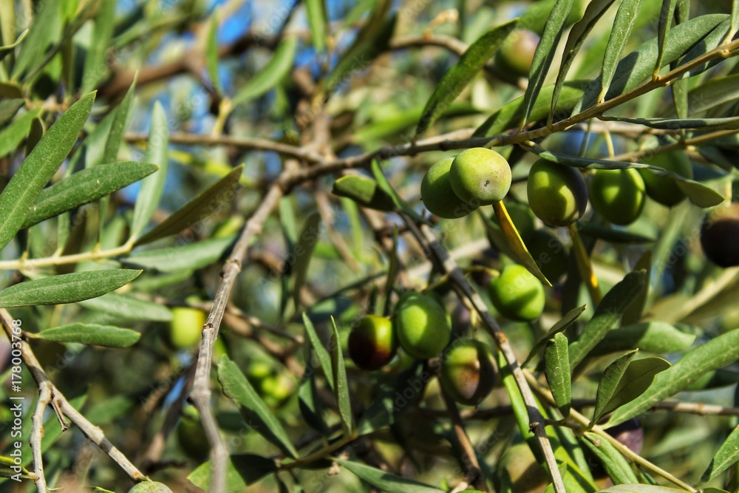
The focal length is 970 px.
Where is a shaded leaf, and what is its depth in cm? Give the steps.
Pixel: (157, 179)
Endpoints: (137, 236), (160, 103)
Size in the image = √((160 - 137)² + (236 - 103)²) = 135 px
True size ≈ 4.7 cm
Depth = focal length · true size / size in the image = 970 · 4.7 / 135 = 33.8 cm
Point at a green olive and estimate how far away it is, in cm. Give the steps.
Pixel: (468, 372)
Endpoints: (468, 338), (468, 405)
Size in the image = 405 - 338 = 67 px
True size ≈ 2.0 cm
Depth = focal length · true size / size in the image = 970 · 2.0 / 67 = 29.0 cm
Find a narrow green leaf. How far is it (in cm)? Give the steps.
Pixel: (648, 58)
Endpoints: (573, 110), (725, 14)
Size in the image = √((725 - 573)² + (110 - 14)²) = 180 px
True size ≈ 4.8 cm
Depth = focal length · true size / size in the image = 970 · 4.8 / 180 = 25.9 cm
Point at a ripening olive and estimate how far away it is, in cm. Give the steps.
Pixel: (556, 193)
Endpoints: (536, 161), (574, 221)
Size in the image = √((574 - 536)² + (221 - 161)²) = 71 px
True size ≈ 1.9 cm
Depth = focal length · true size / size in the image = 970 · 1.9 / 71 = 26.0 cm
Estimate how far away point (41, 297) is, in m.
0.261
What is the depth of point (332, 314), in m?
0.377
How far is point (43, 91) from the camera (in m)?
0.364
